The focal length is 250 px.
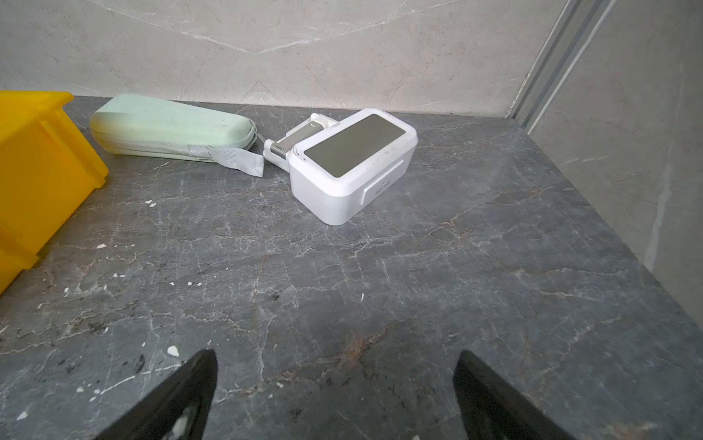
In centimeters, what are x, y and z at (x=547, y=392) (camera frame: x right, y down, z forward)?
(13.3, 10.3, 15.6)

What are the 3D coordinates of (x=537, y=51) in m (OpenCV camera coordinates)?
(0.299, -0.237, 0.371)

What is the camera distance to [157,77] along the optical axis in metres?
0.39

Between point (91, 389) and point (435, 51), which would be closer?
point (91, 389)

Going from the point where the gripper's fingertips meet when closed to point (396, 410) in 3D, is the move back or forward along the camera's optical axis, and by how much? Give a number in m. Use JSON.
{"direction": "forward", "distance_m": 0.053}

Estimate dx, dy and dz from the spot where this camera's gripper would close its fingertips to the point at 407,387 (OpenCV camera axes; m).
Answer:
(0.044, 0.049, 0.061)

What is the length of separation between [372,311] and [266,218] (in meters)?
0.13

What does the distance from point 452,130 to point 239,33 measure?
0.34 metres

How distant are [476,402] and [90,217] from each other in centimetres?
32.1

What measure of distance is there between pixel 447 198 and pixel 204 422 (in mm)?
259

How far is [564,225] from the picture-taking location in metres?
0.25

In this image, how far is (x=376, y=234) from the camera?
0.758 feet

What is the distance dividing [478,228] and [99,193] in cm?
38.1

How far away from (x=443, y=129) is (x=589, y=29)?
0.706 feet

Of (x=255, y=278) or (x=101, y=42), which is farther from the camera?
(x=101, y=42)

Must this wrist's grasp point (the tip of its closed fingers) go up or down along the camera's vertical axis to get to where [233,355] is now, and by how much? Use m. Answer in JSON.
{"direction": "down", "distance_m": 0.034}

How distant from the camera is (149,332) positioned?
16.9 cm

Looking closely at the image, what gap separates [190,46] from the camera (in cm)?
36.4

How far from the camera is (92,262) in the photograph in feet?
0.66

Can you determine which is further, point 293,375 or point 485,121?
point 485,121

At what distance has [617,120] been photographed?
298 millimetres

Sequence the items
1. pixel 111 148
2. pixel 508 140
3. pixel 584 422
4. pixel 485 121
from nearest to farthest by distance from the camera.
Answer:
pixel 584 422, pixel 111 148, pixel 508 140, pixel 485 121

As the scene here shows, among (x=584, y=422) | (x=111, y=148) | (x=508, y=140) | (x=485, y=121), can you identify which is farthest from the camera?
(x=485, y=121)

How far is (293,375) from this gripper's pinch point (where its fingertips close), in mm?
80

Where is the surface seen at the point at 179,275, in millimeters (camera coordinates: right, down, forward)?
(-128, 43, 197)

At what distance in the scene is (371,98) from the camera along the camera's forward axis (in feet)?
1.35

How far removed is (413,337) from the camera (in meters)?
0.17
